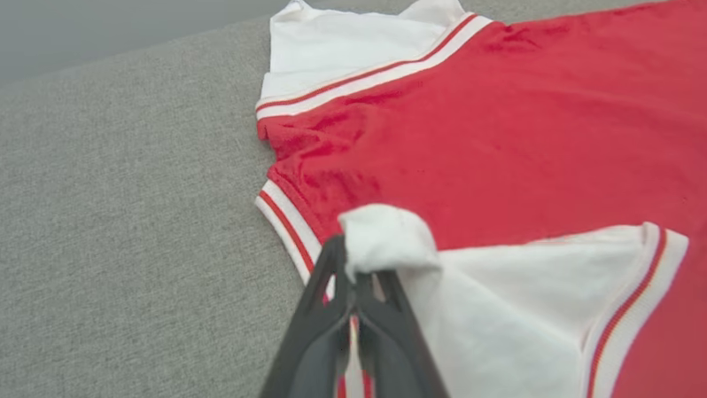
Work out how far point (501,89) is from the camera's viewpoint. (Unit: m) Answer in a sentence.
Its depth is about 0.248 metres.

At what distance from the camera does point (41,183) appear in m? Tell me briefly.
Maybe 0.221 metres.

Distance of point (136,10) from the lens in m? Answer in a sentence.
It's 0.470 metres away.

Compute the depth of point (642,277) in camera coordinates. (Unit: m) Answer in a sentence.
It's about 0.177 metres away.

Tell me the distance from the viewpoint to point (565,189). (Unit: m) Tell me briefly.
Maybe 0.208 metres.

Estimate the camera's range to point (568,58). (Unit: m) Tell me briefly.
Approximately 0.263 metres.

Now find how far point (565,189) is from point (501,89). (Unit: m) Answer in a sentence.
My estimate is 0.071 metres.

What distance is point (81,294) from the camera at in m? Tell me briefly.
Around 0.182 metres.

